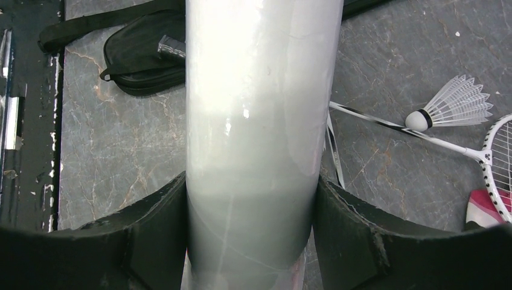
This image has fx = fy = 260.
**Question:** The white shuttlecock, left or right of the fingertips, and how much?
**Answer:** Right: 237 mm.

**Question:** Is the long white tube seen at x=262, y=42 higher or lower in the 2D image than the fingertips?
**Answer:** Higher.

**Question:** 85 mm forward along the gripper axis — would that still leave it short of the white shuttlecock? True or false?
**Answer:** True.

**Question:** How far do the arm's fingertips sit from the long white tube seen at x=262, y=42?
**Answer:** 81 mm.

